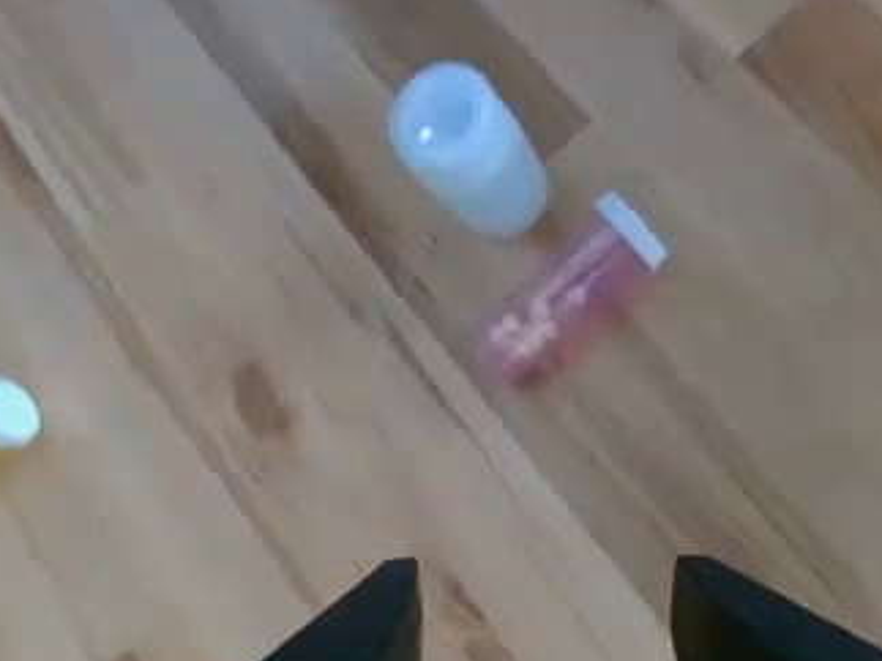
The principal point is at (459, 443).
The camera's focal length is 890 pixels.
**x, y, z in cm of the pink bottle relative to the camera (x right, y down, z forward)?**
(3.2, -4.7, 29.4)

